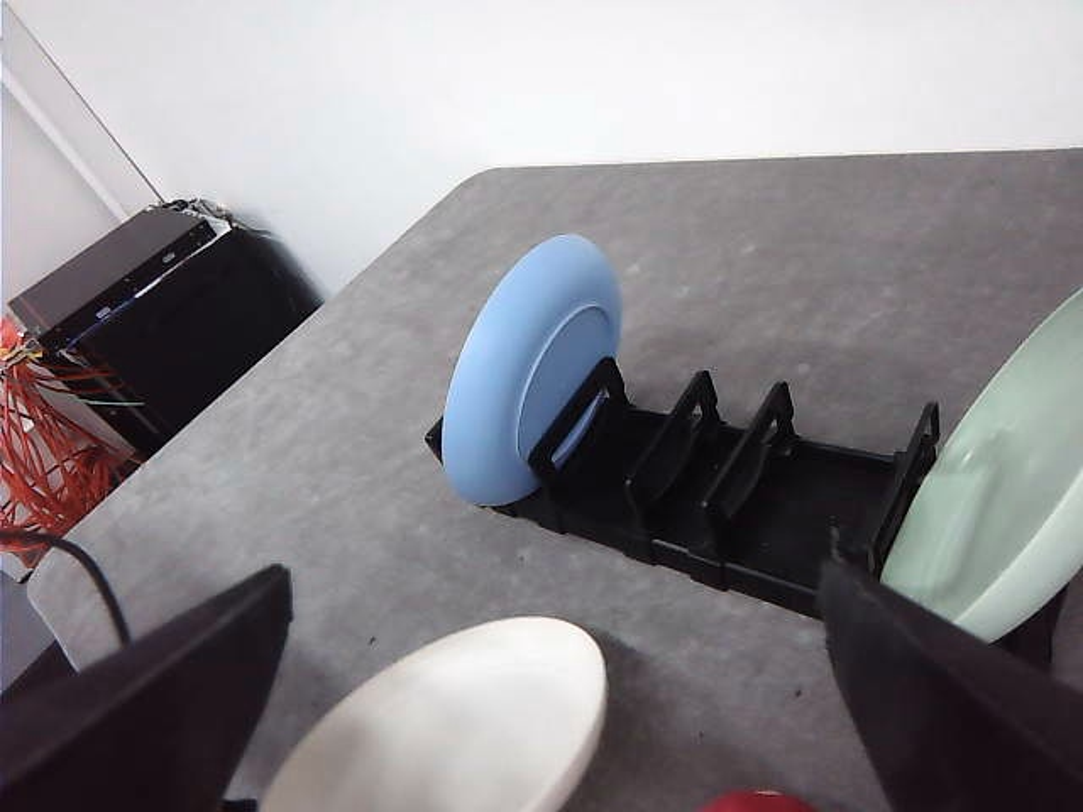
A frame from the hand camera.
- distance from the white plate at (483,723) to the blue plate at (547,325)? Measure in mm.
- 233 mm
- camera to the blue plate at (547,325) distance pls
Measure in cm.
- 46.8 cm
